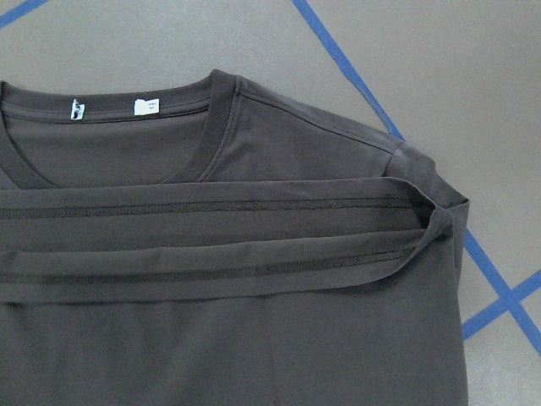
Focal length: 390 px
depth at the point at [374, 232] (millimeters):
291
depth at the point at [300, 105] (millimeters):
306
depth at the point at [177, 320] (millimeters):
282
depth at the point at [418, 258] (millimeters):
288
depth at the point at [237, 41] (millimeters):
314
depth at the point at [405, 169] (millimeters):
298
